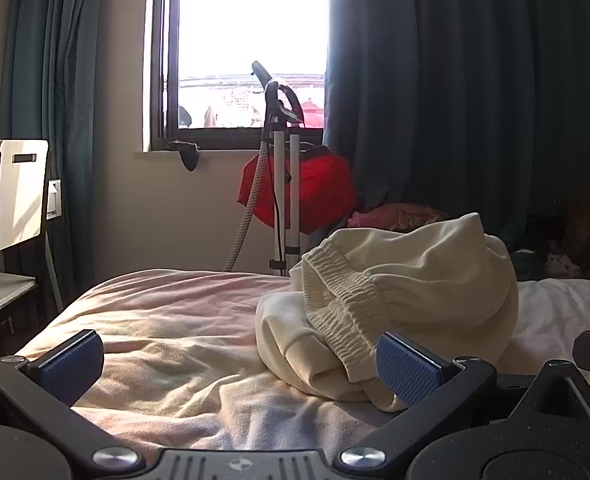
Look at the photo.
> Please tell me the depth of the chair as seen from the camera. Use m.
about 1.15 metres
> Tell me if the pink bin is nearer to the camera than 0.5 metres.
I don't see any pink bin in this image.
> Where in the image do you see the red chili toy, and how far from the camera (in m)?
I'd need a view that shows the red chili toy, and this one doesn't.
